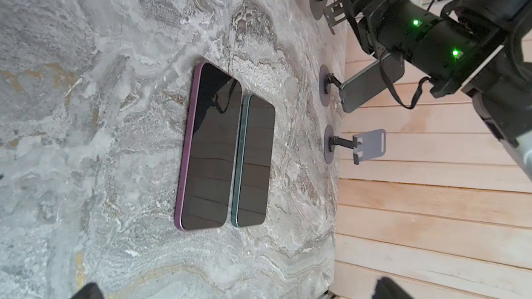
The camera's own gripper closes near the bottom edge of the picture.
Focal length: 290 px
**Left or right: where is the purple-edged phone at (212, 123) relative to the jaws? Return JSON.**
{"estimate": "left"}

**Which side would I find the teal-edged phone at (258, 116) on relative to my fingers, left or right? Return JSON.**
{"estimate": "right"}

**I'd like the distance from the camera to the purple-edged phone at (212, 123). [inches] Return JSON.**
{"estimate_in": 11.0}

